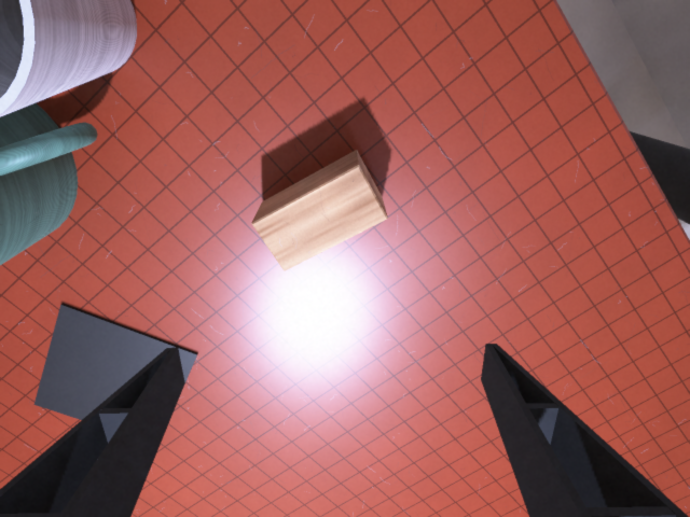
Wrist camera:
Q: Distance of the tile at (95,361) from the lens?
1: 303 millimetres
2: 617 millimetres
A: 1
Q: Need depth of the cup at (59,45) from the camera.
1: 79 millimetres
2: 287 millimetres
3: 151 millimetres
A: 3
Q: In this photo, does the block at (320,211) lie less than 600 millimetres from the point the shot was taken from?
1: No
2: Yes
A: 2
